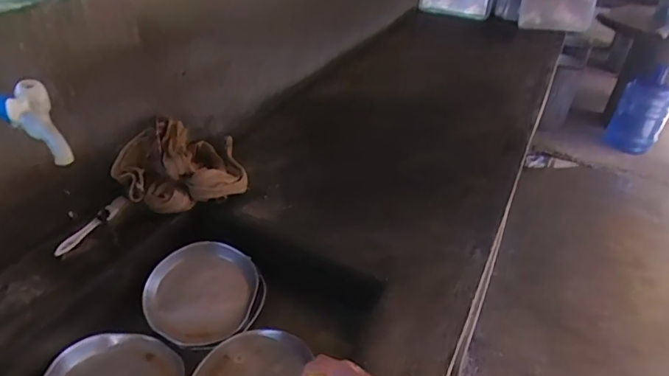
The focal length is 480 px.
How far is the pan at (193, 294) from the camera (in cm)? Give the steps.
Edges: (142, 293), (257, 292)
True span ≈ 21.1 cm
Span in the image = sqrt((257 - 142)^2 + (293 - 292)^2) = 115 px
Distance from the camera = focal length * true span / span in the image = 480 * 21.1 / 115 = 88.1 cm
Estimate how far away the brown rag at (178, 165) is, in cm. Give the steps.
Edges: (110, 172), (246, 172)
True span ≈ 28.2 cm
Span in the image = 246 - 110 = 136 px
Distance from the camera = focal length * true span / span in the image = 480 * 28.2 / 136 = 99.5 cm
